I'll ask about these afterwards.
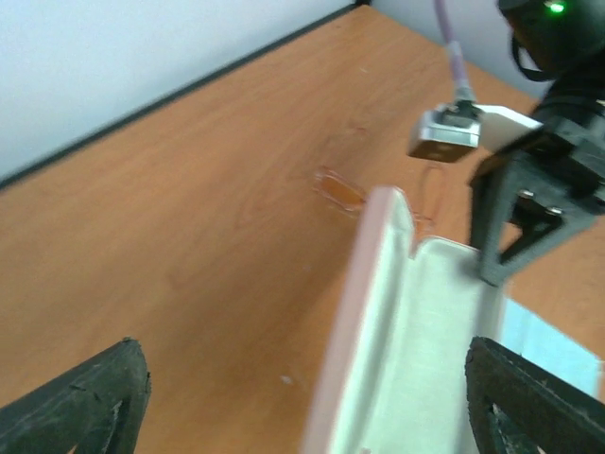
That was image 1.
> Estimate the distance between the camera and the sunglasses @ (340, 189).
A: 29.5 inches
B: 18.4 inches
B
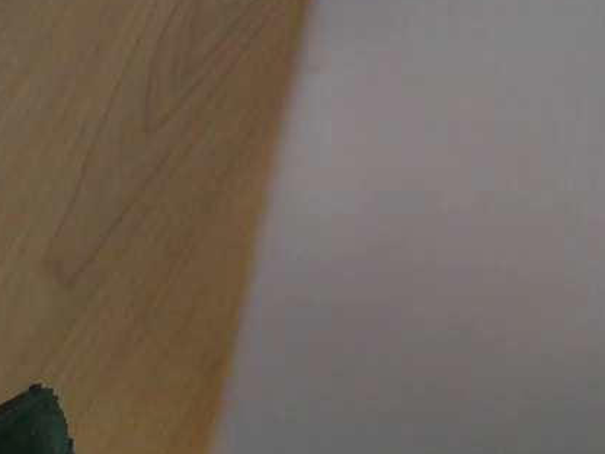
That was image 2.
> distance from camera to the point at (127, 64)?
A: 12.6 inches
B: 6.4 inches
A
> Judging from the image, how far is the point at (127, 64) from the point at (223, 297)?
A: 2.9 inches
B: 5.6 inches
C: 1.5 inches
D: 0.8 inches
B
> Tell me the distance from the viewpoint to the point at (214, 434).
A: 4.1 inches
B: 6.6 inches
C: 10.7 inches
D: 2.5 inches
C
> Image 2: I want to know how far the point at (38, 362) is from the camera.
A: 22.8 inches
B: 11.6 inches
B
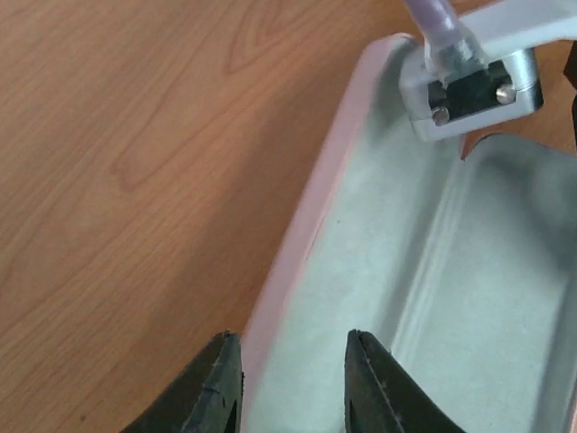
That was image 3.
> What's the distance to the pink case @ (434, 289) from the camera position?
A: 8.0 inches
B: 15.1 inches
A
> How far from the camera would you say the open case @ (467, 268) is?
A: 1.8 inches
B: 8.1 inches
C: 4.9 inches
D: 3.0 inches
B
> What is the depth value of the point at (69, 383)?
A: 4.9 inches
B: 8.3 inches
B
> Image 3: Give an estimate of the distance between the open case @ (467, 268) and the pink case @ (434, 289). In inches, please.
0.8 inches
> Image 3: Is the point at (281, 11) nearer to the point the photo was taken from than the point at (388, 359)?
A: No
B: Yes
A
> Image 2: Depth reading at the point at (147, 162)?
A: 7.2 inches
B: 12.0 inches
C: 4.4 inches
B
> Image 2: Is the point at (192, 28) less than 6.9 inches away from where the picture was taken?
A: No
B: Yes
A
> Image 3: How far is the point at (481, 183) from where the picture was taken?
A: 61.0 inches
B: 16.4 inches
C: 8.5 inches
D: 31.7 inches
C
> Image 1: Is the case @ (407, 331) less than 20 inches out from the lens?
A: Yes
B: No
A
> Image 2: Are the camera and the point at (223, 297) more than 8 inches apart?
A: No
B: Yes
B
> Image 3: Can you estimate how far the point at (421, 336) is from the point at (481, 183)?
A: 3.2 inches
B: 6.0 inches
A
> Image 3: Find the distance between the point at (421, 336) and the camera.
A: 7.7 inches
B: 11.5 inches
A
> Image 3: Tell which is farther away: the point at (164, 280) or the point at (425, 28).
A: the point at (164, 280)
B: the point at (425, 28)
A
